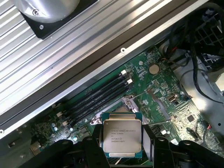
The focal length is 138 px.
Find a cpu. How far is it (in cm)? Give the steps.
Pixel: (121, 136)
Edges: (121, 113), (121, 157)
Span in pixels = 157 - 113 = 44 px
True span ≈ 4.2 cm
Distance from the camera = focal length * true span / span in pixels = 138 * 4.2 / 44 = 13.2 cm
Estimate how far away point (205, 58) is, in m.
0.27
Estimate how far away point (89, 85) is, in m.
0.28
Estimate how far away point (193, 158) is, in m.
0.09
